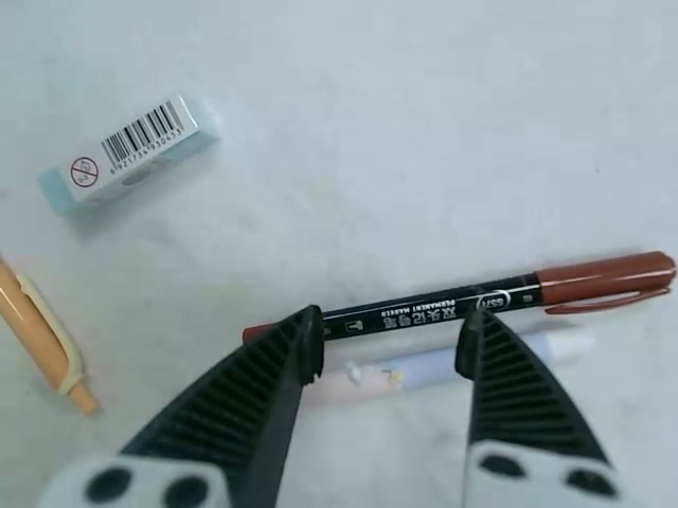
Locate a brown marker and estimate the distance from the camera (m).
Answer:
(424,308), 0.157 m

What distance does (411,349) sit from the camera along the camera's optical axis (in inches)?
6.54

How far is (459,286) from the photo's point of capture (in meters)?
0.162

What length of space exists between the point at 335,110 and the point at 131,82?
0.074 meters

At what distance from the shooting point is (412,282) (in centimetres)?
16.4

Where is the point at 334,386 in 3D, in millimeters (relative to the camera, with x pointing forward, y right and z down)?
(164, -5, 45)

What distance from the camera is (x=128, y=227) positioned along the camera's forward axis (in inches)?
6.92

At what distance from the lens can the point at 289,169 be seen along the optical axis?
166mm

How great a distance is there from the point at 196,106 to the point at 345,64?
0.052 metres

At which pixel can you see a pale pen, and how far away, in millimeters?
(429, 368), 160 millimeters

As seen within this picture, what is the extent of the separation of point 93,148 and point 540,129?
0.146 meters

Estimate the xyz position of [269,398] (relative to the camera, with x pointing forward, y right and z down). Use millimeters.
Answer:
(97, -16, 29)

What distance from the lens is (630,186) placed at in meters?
0.153

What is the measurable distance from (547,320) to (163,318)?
0.444 feet

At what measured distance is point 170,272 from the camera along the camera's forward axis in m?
0.175

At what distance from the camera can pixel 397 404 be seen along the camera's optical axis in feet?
0.553
